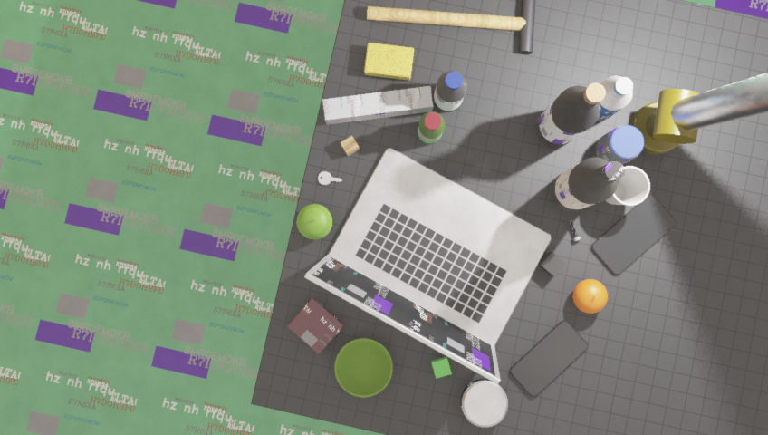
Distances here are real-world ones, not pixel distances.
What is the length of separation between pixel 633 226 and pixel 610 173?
323 millimetres

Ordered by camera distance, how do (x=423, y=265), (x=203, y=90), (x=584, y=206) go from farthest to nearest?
(x=203, y=90), (x=423, y=265), (x=584, y=206)

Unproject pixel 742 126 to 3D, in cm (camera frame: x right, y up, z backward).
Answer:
(68.5, 17.4, -155.8)

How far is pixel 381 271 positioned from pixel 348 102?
32.0cm

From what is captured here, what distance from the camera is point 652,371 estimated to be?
1.52 meters

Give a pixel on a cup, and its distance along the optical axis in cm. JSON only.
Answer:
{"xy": [631, 188], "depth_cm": 152.0}

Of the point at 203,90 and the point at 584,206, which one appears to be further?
the point at 203,90

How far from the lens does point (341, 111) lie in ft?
4.97

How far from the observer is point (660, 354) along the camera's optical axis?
1.53m

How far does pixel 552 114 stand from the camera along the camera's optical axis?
139.9 cm

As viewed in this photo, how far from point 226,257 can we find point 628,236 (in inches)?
46.77

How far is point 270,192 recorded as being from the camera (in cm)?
231.4

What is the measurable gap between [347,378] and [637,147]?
674 millimetres

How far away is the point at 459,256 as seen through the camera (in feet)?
5.01

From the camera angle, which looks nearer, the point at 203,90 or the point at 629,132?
the point at 629,132

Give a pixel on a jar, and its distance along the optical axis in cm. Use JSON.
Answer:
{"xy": [620, 144], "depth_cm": 145.6}

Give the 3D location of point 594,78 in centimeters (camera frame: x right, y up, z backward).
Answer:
(40.4, 26.7, -156.6)

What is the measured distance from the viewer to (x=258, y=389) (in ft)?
5.00

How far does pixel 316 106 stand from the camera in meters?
2.33
